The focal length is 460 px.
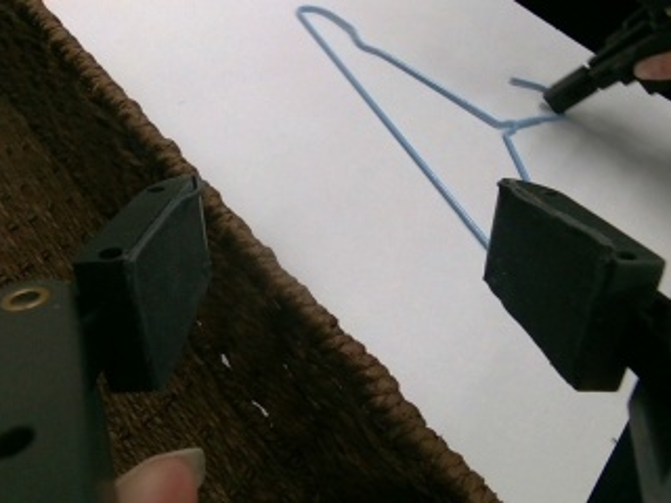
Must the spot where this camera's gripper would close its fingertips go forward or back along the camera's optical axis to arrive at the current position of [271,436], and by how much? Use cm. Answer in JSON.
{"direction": "forward", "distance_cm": 10.1}

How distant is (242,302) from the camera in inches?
6.05

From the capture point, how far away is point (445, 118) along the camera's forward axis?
390 mm

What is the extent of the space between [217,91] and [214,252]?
0.755 feet

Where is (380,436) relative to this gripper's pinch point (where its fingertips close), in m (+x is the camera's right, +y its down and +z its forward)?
(0.010, 0.055, 0.015)

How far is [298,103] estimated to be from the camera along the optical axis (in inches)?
13.93

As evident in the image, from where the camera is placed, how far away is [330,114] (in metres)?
0.357

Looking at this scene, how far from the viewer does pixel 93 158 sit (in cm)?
21.0

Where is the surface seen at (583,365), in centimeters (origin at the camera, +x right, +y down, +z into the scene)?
(4.6, 2.1, 8.5)

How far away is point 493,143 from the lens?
389 millimetres

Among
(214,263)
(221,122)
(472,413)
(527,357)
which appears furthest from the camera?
(221,122)

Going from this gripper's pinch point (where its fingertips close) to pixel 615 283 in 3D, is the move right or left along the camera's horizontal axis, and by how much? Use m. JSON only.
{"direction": "right", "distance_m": 0.046}

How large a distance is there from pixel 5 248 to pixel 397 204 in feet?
0.775

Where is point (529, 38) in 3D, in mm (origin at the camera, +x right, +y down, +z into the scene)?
(213, -234, 504)

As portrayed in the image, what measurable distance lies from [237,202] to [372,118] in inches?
5.59

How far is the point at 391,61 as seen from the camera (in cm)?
41.6

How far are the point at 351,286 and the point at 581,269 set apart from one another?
0.643 feet

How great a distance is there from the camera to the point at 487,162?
0.373 m

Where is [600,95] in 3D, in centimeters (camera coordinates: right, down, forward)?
(27.1, -16.0, 47.1)

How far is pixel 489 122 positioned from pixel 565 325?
35.4cm

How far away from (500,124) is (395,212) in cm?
16.0

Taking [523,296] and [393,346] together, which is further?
[393,346]

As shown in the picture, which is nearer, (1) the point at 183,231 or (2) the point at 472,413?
(1) the point at 183,231

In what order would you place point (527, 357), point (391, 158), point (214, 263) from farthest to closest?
1. point (391, 158)
2. point (527, 357)
3. point (214, 263)

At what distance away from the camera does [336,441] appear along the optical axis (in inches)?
6.01

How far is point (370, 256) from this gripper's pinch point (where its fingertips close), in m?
0.184

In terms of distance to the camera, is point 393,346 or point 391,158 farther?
point 391,158
